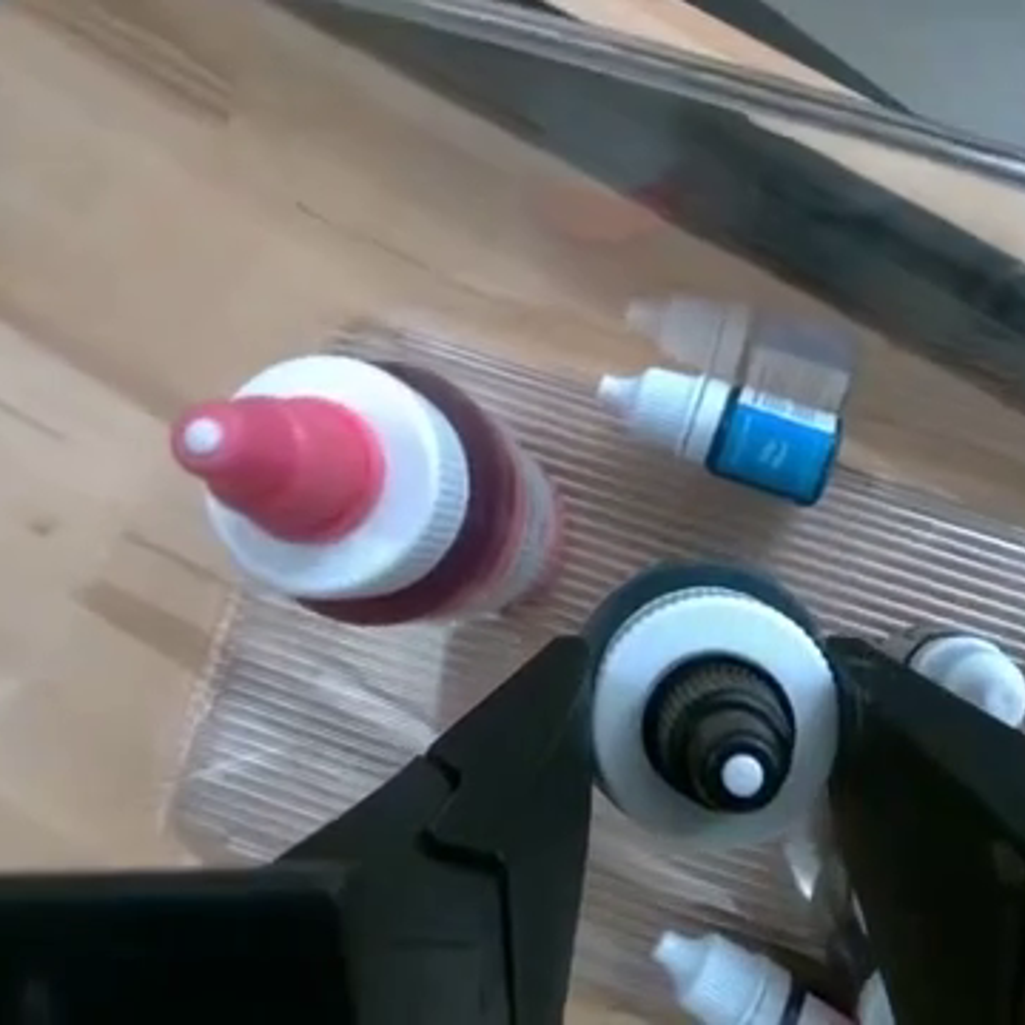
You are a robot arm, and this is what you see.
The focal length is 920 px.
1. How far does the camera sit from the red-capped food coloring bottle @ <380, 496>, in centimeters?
around 9.7 centimeters
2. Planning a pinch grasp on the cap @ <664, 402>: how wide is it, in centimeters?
around 1.5 centimeters
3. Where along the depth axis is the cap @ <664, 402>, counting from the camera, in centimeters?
around 18.2 centimeters
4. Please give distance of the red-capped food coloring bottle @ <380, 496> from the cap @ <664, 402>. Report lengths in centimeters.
around 9.4 centimeters
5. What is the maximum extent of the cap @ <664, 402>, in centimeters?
around 2.6 centimeters
